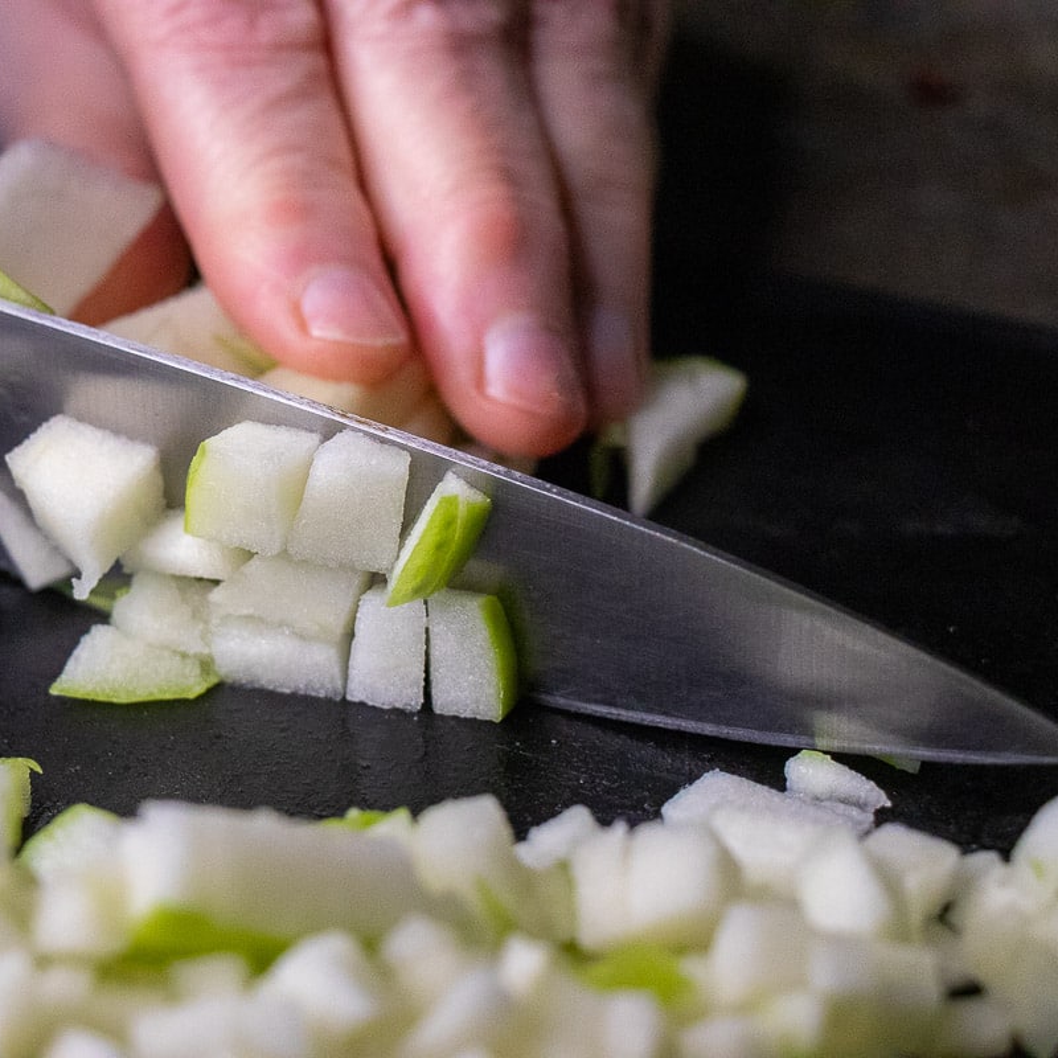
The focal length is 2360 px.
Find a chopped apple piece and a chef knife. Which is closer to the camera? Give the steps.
Chopped apple piece: at (266, 872), depth ≈ 24.9 cm
Chef knife: at (537, 548), depth ≈ 30.8 cm
Compare the depths: 24.9 < 30.8
Closer to the camera: chopped apple piece
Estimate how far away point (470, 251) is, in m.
0.340
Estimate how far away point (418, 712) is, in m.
0.314
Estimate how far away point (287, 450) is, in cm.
30.9
